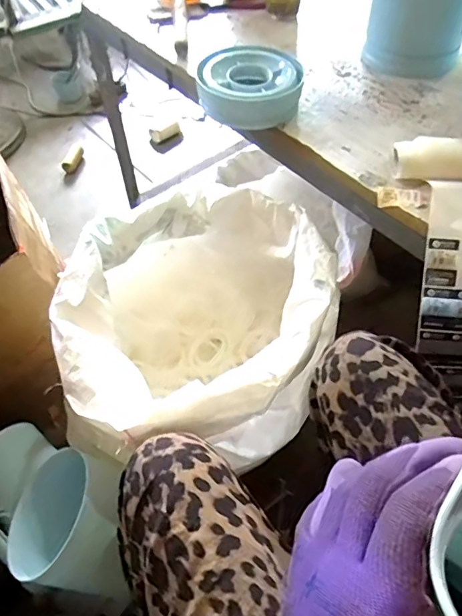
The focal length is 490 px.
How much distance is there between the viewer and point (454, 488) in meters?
0.195

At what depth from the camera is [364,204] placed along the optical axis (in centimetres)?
62.9

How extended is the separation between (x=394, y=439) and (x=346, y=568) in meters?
0.302

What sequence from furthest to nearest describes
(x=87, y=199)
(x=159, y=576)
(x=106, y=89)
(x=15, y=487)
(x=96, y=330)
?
(x=87, y=199), (x=106, y=89), (x=15, y=487), (x=96, y=330), (x=159, y=576)

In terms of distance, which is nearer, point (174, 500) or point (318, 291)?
point (174, 500)

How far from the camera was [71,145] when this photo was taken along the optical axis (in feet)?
5.347

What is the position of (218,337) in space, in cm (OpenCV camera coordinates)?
(-1.8, 4.4, 73.1)

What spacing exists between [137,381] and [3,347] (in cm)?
31.5

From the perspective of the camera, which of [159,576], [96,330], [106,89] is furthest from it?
[106,89]

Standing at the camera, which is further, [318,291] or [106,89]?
[106,89]

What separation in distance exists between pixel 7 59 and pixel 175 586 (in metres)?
1.943

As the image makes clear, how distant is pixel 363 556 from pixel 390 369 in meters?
0.327

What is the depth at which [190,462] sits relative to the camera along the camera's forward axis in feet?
1.522

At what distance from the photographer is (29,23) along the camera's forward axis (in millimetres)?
1685

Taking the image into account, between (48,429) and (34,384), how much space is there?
0.090m

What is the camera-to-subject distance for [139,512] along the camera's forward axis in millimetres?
451

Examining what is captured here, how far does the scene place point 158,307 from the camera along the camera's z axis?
74.4cm

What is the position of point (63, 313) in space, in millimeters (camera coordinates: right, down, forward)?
(-200, 7, 585)

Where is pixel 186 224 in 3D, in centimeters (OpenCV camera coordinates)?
(-6.3, -11.8, 69.1)

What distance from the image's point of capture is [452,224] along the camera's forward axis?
550 millimetres

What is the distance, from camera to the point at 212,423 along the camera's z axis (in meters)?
0.527

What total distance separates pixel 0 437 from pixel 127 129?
3.820 ft

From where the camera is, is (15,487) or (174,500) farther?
(15,487)
